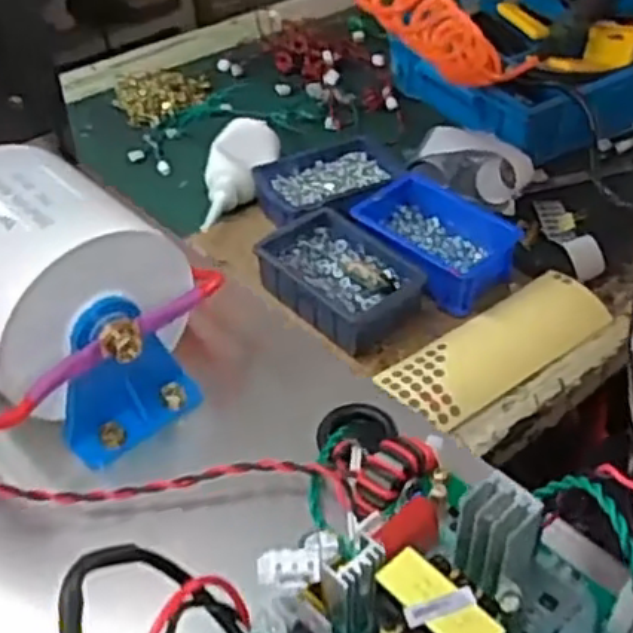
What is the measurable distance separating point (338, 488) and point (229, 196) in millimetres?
641

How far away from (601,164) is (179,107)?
1.697 feet

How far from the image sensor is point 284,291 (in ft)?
2.665

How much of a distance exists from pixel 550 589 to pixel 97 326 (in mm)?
167

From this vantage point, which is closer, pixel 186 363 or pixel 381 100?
pixel 186 363

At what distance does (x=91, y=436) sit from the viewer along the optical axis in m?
0.317

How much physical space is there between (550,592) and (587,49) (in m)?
0.990

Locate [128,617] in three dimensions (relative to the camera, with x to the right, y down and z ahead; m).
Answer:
(-0.080, 0.128, 0.385)

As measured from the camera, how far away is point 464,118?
1021 mm

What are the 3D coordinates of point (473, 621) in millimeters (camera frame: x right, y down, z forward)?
(39, 75, 213)

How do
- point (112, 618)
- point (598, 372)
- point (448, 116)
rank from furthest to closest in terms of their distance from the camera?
point (448, 116) → point (598, 372) → point (112, 618)

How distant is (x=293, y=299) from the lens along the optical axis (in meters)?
0.809

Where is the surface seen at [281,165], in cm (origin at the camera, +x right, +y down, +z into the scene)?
(-3.6, -15.8, 91.1)

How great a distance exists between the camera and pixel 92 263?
0.291 meters

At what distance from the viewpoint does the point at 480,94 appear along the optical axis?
0.982 m

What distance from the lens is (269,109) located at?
1067mm

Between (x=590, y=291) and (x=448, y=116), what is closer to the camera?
(x=590, y=291)

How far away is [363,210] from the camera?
0.830 m

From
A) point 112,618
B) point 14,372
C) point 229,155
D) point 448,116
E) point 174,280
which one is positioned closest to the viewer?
point 14,372

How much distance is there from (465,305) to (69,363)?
0.550 meters

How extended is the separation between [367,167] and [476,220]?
0.471 feet

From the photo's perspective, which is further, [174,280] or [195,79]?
[195,79]

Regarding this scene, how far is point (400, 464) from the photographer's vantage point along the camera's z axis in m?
0.276
